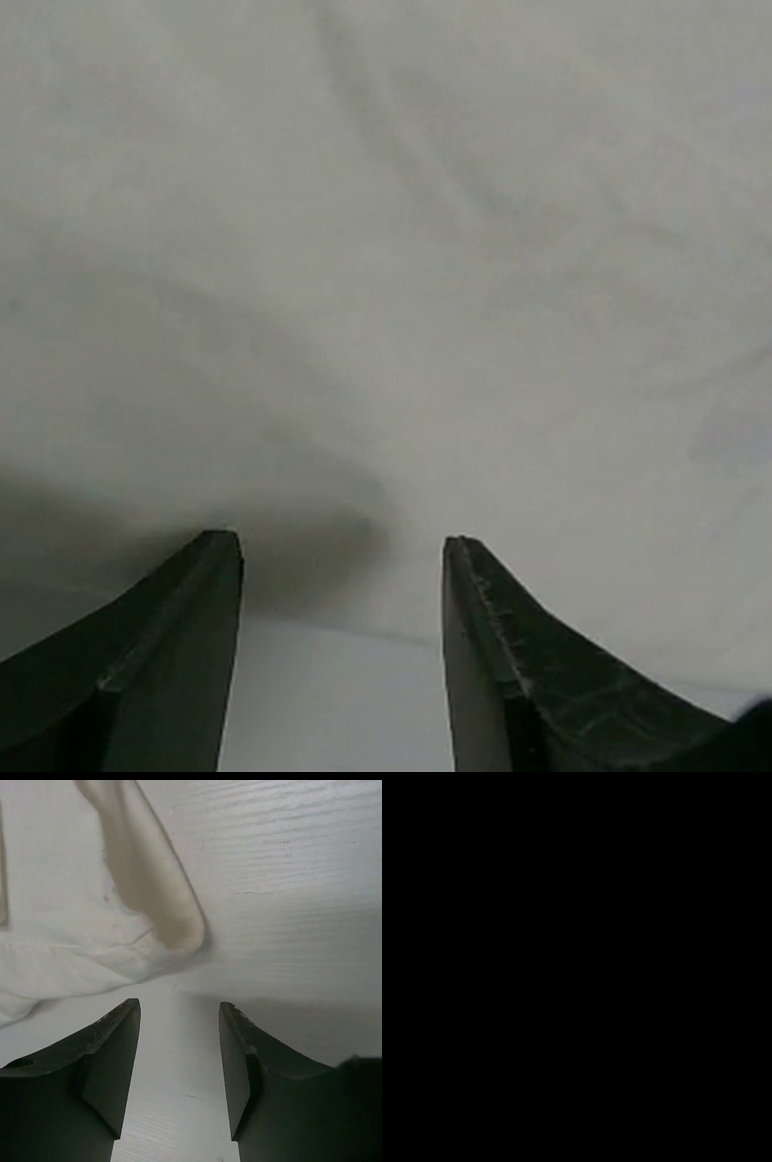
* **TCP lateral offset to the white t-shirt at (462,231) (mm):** 21 to the right
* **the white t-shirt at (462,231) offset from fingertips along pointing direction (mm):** 49
